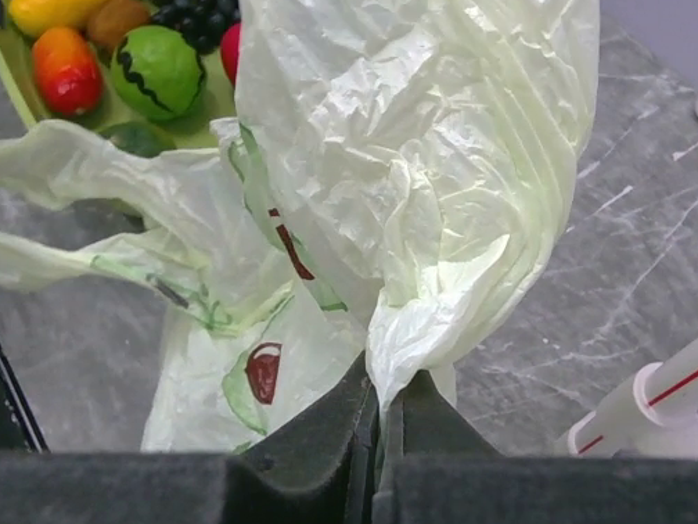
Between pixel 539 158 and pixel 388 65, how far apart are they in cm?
3.9

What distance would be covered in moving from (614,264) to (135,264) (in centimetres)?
41.3

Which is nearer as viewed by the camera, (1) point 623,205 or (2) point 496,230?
(2) point 496,230

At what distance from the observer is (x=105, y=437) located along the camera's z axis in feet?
1.518

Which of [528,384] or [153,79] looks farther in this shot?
[153,79]

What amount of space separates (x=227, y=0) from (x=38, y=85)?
19.9cm

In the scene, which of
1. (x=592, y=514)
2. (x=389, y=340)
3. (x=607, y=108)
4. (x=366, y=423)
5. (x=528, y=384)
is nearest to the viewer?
(x=592, y=514)

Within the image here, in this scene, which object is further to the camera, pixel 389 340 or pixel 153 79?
pixel 153 79

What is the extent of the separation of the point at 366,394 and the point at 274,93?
0.074 meters

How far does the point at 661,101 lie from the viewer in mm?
618

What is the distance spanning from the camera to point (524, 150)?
12.9 cm

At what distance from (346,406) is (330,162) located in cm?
5.9

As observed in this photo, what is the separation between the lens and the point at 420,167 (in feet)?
0.424

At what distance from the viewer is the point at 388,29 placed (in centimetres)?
13.3

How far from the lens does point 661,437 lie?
0.289 metres

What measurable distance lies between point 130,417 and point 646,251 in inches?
18.08

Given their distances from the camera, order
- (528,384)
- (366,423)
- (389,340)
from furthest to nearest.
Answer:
(528,384) > (389,340) > (366,423)

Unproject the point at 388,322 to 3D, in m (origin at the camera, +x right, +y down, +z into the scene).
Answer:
(0.008, 0.012, 0.120)

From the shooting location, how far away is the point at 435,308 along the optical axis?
0.117 m

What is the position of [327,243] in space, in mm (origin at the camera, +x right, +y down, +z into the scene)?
(-5, -4, 141)

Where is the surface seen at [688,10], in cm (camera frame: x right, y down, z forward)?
(35.5, -26.4, 59.4)

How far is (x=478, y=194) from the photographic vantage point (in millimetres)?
126

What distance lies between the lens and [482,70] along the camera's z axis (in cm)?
13.0
